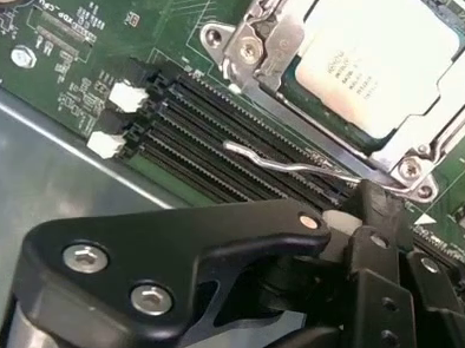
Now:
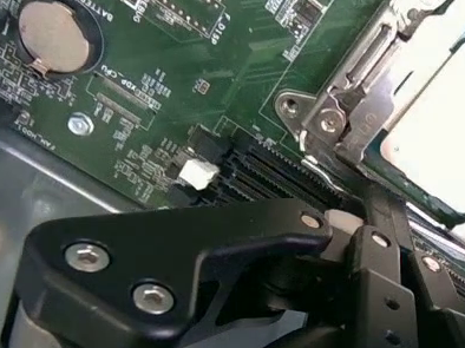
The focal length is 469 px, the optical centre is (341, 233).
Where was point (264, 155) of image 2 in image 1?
[192, 84]
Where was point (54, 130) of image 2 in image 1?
[0, 63]
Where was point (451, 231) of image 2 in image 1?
[370, 159]
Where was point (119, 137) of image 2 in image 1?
[60, 70]
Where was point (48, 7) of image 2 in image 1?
out of view
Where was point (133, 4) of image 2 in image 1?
out of view
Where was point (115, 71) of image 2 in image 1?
[52, 4]
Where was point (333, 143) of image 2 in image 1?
[253, 70]
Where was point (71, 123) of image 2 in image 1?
[14, 55]
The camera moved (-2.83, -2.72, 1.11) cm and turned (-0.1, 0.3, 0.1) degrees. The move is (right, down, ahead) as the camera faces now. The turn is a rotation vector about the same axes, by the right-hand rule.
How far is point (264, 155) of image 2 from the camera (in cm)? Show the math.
Match in image 1: (192, 84)
Lens distortion: small
Corrected for the turn = (192, 84) rotated by (0.1, -0.3, -0.1) degrees = (189, 83)
Parallax in x = 189 - 264 = -75 px
Pixels from centre = 189 - 341 = -152 px
Depth = (focal length * move right - pixels from centre * move ahead) / parallax = (469 * (-2.83) - (-152) * 1.11) / (-75) = (-1327.27 - (-168.72)) / (-75) = -1158.55 / (-75) = 15.4 cm
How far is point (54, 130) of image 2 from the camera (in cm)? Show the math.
Match in image 1: (0, 63)
Lens distortion: too large to triangulate
Depth by eye: about 15.6 cm
